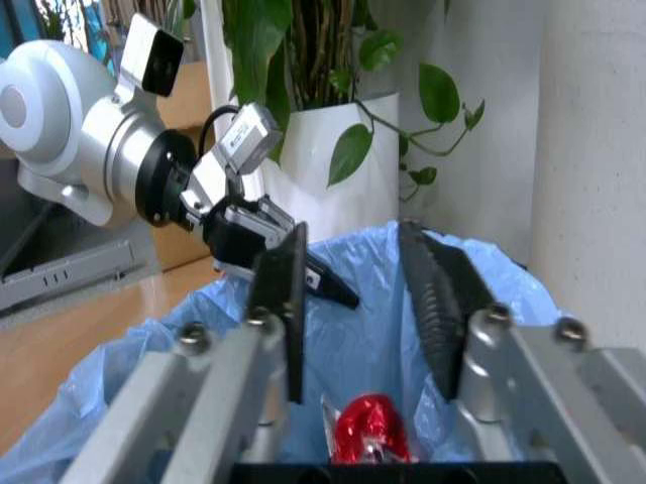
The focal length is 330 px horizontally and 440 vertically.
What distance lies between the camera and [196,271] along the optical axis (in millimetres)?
1225

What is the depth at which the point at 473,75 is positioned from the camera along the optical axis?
877 mm

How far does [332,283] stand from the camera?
28.7 cm

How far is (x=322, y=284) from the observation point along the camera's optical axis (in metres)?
0.29

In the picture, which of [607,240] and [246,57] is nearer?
[607,240]

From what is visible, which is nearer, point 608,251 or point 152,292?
point 608,251

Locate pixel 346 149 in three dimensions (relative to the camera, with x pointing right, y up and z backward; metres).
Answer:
(0.044, 0.124, -0.568)

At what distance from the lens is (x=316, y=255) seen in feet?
0.97

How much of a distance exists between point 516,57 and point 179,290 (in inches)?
44.14

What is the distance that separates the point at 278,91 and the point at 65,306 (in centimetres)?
108.1

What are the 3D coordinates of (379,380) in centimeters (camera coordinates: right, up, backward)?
(5.2, -9.2, -29.5)

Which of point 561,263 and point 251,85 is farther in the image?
point 251,85

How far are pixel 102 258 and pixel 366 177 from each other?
1052 millimetres

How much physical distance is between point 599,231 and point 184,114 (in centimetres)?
118.8

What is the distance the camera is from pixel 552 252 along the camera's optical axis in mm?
284

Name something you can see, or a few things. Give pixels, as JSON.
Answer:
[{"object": "red can", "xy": [368, 435]}]

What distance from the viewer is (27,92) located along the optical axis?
0.893 ft

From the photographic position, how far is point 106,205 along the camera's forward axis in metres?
0.31
